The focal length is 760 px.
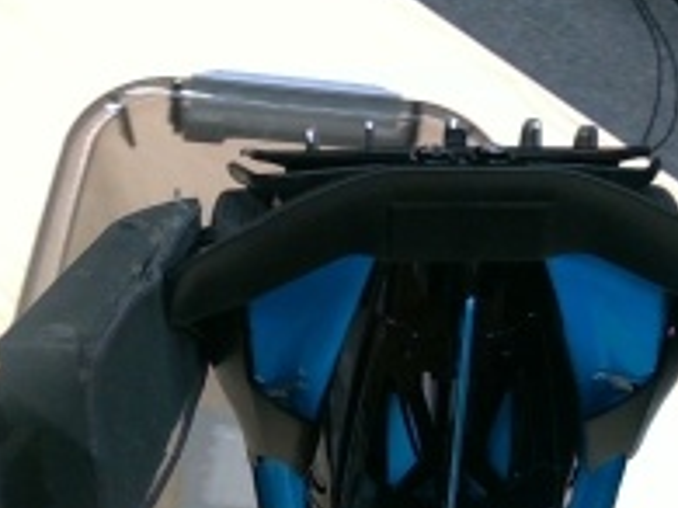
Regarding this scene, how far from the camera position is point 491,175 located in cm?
7.8

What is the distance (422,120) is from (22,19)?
0.283 meters

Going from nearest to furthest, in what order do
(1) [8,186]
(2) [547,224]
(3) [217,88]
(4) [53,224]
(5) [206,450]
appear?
(2) [547,224]
(4) [53,224]
(3) [217,88]
(5) [206,450]
(1) [8,186]

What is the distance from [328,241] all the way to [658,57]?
57.40 inches

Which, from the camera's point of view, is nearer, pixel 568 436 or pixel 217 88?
pixel 568 436

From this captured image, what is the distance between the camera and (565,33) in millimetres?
1359

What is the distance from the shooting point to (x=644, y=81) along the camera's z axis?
1.323 meters

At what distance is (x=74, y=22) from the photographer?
0.456 metres

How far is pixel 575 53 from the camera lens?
133.8 cm

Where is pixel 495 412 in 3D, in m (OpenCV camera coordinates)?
(0.019, 0.019, 0.091)

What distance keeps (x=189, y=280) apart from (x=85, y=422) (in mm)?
20

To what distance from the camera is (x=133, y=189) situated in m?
0.311

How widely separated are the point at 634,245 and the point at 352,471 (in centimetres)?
4.3

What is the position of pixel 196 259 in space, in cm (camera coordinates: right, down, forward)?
(-1.5, 0.0, 8.4)

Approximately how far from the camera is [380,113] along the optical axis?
0.297m

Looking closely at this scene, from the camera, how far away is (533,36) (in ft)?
4.412

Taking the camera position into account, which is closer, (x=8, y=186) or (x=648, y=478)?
(x=648, y=478)

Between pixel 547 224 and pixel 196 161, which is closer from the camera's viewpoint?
pixel 547 224

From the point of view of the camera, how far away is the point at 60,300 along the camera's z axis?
7.6cm

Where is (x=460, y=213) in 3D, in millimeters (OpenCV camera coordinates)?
(13, -4, 78)

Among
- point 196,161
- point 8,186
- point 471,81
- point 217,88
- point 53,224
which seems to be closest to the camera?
point 53,224

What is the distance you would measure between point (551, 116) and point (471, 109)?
0.052m
